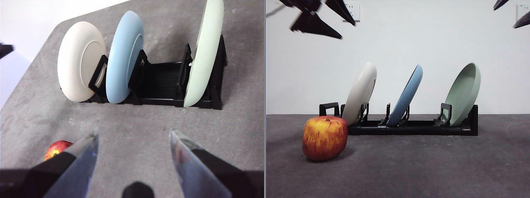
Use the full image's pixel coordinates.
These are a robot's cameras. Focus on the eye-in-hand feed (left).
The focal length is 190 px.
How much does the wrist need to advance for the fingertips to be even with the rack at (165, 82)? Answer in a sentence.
The rack at (165, 82) lies ahead of the gripper tips, along the gripper axis, by 32 cm.
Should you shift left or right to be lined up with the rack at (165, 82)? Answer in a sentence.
The side of the gripper that the rack at (165, 82) is on is the right.
